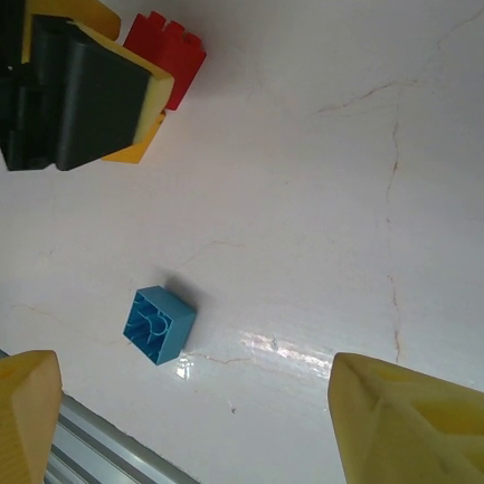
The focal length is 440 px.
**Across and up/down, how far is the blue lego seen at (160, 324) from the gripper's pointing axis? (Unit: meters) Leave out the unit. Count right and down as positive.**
(-0.02, 0.10)

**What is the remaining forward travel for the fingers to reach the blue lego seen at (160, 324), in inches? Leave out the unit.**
5

